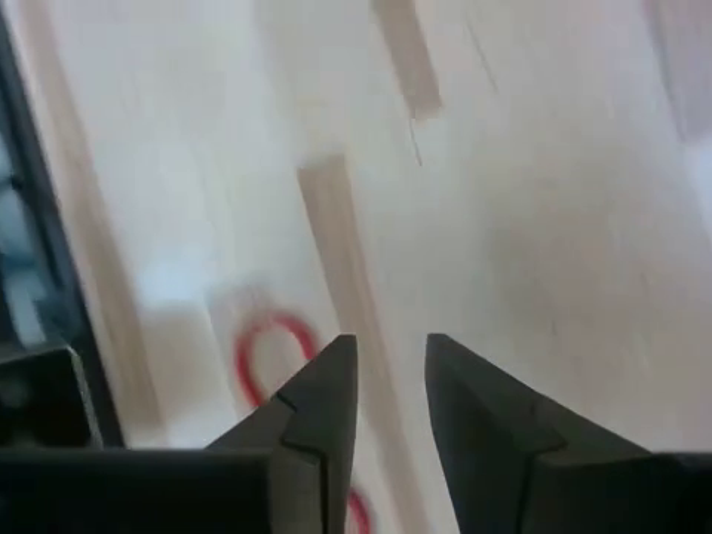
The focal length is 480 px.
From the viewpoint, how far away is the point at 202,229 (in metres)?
0.150

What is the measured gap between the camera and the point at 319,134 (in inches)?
5.15

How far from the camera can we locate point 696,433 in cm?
10.4

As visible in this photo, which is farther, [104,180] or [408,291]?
[104,180]

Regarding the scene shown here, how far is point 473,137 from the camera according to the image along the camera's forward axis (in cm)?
11.5

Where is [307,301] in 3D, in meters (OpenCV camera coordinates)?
(-0.014, 0.010, 0.138)

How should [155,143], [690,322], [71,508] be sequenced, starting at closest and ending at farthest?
1. [71,508]
2. [690,322]
3. [155,143]

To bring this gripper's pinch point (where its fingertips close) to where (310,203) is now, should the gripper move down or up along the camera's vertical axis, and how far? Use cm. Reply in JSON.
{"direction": "up", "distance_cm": 3.7}

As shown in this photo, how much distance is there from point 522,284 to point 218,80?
0.103 m

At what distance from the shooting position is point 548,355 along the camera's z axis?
0.114 metres

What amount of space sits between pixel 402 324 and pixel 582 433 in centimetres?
6.7

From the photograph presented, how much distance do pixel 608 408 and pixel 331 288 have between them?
0.074 m

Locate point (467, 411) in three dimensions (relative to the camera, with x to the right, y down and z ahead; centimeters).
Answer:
(1.8, 2.4, 7.8)

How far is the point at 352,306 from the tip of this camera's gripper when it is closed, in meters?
0.027

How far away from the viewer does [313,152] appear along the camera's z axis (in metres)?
0.132

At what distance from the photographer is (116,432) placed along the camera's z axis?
0.550 ft

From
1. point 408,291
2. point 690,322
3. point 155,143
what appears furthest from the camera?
point 155,143

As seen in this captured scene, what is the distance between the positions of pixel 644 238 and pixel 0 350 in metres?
0.176

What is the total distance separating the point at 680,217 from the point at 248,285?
11.1 centimetres

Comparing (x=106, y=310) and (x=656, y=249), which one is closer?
(x=656, y=249)

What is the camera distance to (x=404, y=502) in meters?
0.133

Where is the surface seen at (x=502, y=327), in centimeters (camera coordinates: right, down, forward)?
(3.6, 1.5, 11.8)

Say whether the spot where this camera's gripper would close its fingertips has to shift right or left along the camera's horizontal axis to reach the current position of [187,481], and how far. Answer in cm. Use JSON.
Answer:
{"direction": "left", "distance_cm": 2.1}

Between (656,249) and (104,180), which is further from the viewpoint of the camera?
(104,180)

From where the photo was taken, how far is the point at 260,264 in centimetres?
14.3

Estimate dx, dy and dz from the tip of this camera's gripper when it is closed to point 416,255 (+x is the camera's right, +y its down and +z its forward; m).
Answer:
(0.007, -0.022, 0.015)

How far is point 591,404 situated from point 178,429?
0.129 meters
